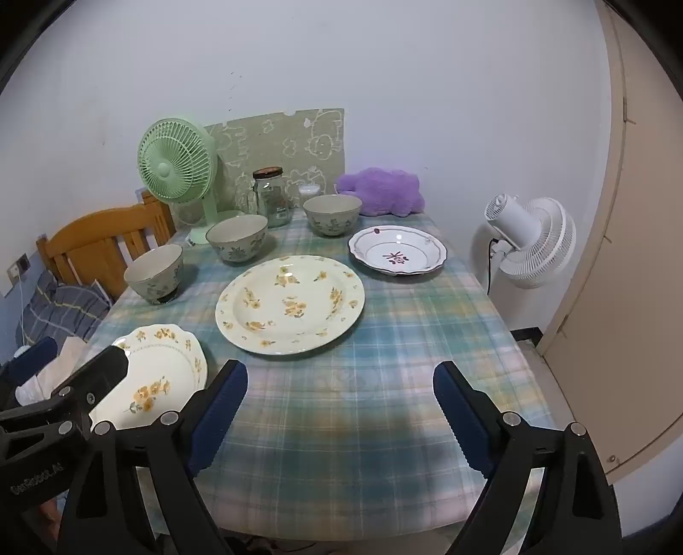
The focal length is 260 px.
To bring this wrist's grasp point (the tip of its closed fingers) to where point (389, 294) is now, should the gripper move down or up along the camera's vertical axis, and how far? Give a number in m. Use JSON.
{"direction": "up", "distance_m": 0.033}

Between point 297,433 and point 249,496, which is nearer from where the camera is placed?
point 249,496

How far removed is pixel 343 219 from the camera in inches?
19.72

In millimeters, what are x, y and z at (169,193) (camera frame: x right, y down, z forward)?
(-373, -218, 460)

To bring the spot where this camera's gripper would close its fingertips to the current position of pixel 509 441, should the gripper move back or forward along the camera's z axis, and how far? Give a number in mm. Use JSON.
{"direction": "back", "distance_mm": 75}

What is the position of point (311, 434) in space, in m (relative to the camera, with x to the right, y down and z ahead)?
(-0.027, 0.139, 0.230)

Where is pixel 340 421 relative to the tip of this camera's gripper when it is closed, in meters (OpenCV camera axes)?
(0.000, 0.092, 0.113)

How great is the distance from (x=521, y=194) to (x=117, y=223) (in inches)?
54.56

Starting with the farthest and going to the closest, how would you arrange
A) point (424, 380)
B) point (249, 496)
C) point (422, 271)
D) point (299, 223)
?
point (299, 223), point (422, 271), point (424, 380), point (249, 496)

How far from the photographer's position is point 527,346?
1.127 meters

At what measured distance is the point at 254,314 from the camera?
357 mm

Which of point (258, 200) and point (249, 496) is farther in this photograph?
point (258, 200)

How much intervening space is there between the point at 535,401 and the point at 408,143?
65.4 cm

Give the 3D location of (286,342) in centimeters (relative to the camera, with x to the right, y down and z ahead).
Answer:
(-5.8, 5.5, 28.4)

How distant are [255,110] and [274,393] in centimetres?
65.9

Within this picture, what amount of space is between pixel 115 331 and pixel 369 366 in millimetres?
432

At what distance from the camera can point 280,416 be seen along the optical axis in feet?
0.808

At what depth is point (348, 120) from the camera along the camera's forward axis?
0.572 metres

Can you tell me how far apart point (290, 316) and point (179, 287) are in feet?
0.813

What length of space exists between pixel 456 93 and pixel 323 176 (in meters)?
0.451

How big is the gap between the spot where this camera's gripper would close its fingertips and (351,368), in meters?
0.172

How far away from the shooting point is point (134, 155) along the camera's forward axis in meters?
0.546

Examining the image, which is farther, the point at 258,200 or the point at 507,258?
the point at 507,258

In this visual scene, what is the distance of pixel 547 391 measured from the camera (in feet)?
2.956

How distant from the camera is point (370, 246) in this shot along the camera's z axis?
495 millimetres

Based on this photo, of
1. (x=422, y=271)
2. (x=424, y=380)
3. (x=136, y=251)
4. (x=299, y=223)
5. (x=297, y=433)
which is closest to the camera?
(x=297, y=433)

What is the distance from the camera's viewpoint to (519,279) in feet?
1.941
